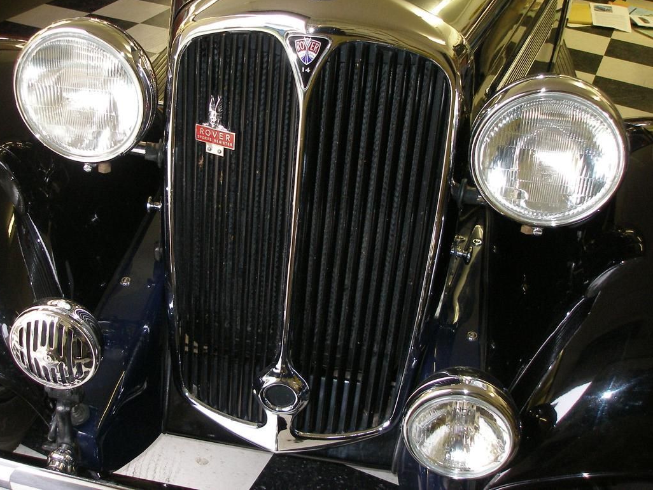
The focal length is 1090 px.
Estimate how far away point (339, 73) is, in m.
1.490
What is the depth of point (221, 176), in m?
1.615
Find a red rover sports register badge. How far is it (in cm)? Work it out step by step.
Location: (214, 130)
Edge pixels: (210, 97), (218, 155)
Size in the image = sqrt((218 - 210)^2 + (155 - 97)^2) = 59 px
Physical size: about 8.4 cm
Distance from the camera = focal length * physical size / size in the image = 1090 * 8.4 / 59 = 155.2 cm
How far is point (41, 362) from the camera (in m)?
1.492
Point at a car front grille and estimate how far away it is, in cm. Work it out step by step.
Location: (333, 232)
Edge pixels: (296, 428), (339, 46)
Size in the image = sqrt((339 - 296)^2 + (428 - 46)^2) = 384 px
Physical size: about 56.7 cm
Distance from the camera = focal length * physical size / size in the image = 1090 * 56.7 / 384 = 160.9 cm
